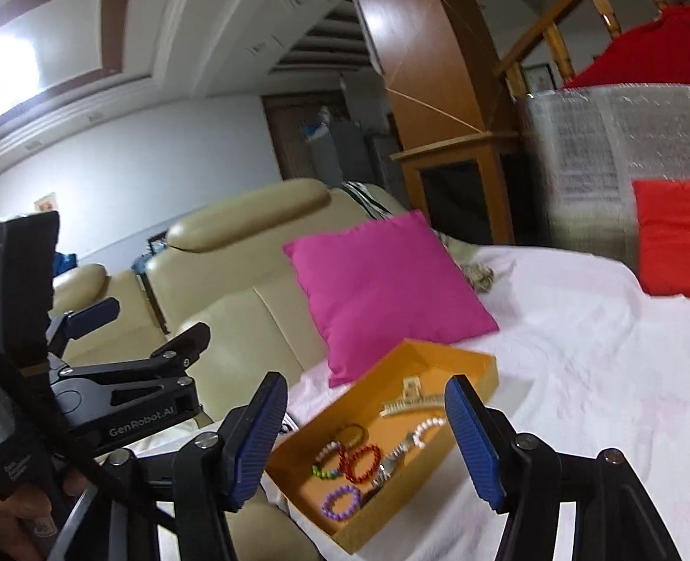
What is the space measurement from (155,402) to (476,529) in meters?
0.347

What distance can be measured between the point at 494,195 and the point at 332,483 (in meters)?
0.942

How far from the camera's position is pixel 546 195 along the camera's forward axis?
37.90 inches

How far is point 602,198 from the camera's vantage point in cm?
79.2

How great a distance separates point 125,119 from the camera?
2.917 metres

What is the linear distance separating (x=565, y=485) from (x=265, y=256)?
83.1cm

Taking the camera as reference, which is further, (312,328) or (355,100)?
(355,100)

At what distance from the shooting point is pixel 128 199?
3.086 m

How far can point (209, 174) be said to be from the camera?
12.044ft

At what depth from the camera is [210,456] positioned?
3.07 inches

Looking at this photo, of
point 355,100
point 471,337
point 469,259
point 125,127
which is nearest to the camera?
point 471,337

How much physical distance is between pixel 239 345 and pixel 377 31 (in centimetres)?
123.6

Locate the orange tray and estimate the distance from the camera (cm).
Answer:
(440, 359), 54.4 cm

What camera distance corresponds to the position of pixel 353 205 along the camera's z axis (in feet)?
3.477

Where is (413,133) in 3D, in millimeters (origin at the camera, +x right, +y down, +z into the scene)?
(248, -552, 1085)

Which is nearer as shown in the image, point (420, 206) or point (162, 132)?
point (420, 206)

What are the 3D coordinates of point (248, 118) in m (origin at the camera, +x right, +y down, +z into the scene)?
(-1.367, -2.268, 3.898)

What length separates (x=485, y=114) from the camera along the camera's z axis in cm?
87.2
